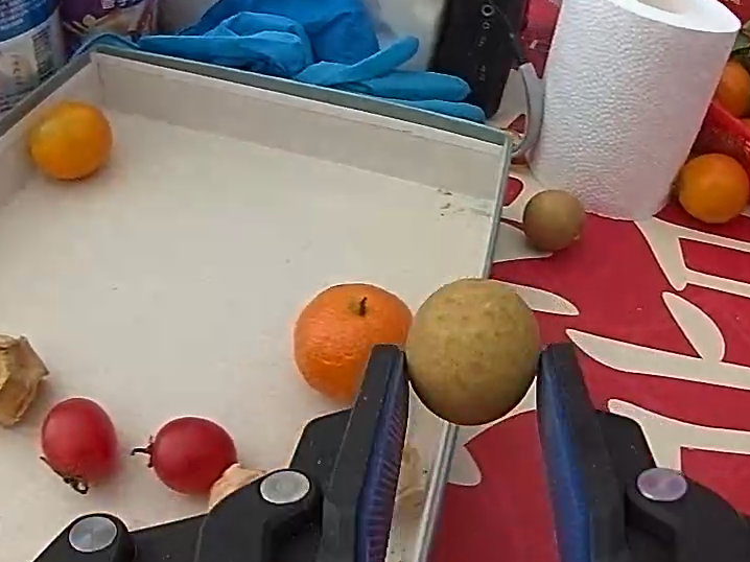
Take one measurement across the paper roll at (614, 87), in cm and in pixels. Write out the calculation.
Actual span ≈ 7.4 cm
Endpoints: (547, 65), (703, 117)
Span in the image = √((703 - 547)² + (117 - 65)²) = 164 px
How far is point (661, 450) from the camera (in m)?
0.199
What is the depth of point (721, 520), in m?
0.070
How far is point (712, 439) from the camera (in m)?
0.205
